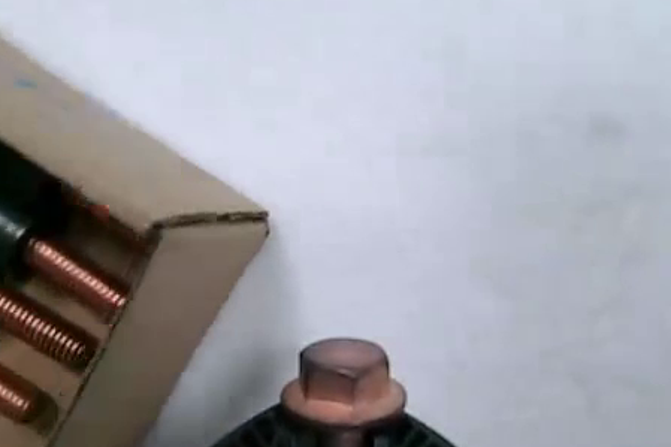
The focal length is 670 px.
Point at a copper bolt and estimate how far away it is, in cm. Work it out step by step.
Position in the image: (18, 313)
Edges: (19, 336), (40, 302)
Span in the image = √((40 - 19)² + (336 - 302)²) = 40 px
Actual span ≈ 1.1 cm
Distance from the camera = focal length · actual span / span in the image = 670 · 1.1 / 40 = 18.4 cm
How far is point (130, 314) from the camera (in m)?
0.126
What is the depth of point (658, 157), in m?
0.163
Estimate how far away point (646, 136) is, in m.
0.163
